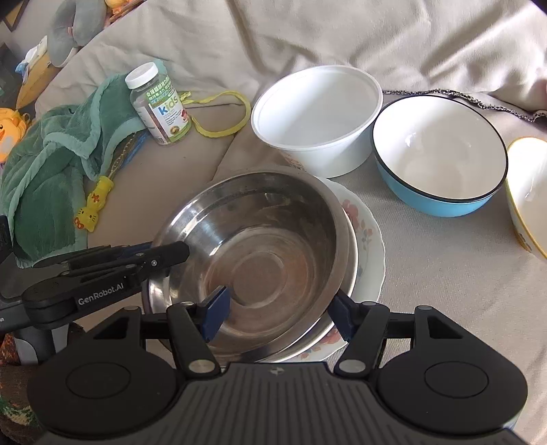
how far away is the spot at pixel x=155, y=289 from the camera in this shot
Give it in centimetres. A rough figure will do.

about 17 cm

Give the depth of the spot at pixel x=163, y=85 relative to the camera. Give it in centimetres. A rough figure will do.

about 34 cm

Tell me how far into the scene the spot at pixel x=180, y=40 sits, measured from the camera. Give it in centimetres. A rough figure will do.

about 39 cm

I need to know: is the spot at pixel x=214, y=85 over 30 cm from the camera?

yes

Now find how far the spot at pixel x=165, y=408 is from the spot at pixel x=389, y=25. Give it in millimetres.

about 455 mm

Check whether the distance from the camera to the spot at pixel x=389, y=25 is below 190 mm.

no

